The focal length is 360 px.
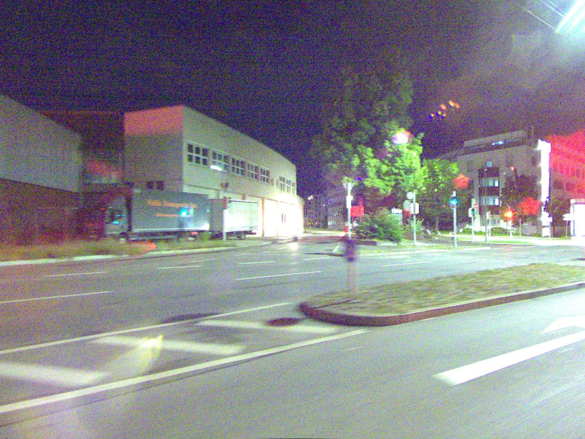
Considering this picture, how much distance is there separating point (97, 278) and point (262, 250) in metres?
10.6

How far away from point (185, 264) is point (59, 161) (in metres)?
25.9

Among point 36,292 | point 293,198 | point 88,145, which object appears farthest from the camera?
point 293,198

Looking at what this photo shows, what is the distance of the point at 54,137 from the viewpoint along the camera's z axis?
30591mm

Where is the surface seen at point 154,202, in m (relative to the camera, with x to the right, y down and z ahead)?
(-9.66, -1.17, 25.36)

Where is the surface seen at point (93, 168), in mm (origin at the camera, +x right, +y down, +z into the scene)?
(-18655, -4636, 34269)

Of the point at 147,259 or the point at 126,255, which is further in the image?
the point at 126,255

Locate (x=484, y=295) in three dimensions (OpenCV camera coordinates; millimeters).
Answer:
(3575, 1362, 6624)

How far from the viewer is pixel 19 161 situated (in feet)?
85.9

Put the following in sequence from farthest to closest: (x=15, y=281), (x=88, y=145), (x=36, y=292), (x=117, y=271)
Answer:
(x=88, y=145)
(x=117, y=271)
(x=15, y=281)
(x=36, y=292)

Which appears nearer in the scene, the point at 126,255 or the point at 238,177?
the point at 126,255

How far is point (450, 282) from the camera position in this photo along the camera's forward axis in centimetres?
798

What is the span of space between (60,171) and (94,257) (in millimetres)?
21141

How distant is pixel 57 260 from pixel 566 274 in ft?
54.2

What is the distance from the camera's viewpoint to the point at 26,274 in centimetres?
994

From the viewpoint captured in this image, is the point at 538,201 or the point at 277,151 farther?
the point at 538,201

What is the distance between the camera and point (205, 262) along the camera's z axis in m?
12.9

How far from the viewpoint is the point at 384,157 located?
26.4 metres

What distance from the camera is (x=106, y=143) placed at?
3775cm

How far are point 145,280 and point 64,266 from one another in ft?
15.1

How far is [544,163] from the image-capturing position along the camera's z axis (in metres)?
72.5

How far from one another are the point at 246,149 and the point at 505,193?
161ft

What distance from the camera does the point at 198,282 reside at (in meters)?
8.66
